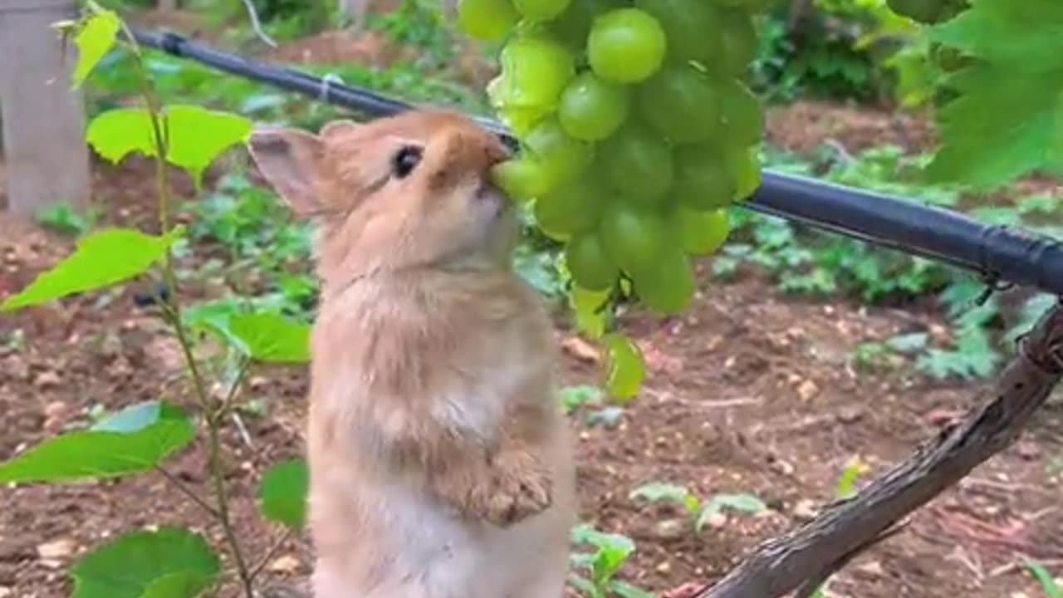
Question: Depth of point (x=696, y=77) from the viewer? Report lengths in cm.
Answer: Depth: 77.1 cm.

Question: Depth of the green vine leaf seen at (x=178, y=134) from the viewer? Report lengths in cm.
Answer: Depth: 113.3 cm.

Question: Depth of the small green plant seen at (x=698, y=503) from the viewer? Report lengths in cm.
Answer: Depth: 161.9 cm.

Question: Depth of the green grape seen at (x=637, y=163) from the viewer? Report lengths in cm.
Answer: Depth: 77.6 cm.

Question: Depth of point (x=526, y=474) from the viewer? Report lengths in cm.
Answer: Depth: 93.0 cm.

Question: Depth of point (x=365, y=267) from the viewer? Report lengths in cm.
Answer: Depth: 96.7 cm.

